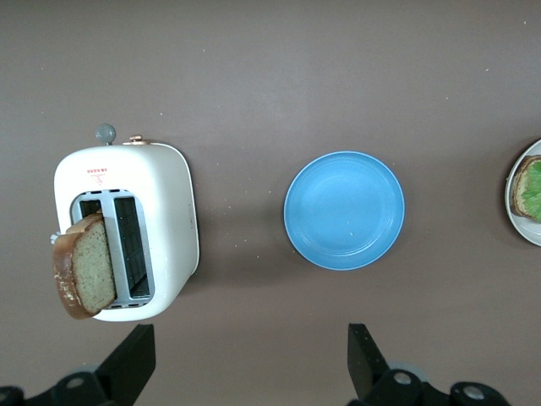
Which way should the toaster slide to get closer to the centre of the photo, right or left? Right
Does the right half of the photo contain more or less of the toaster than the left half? Less
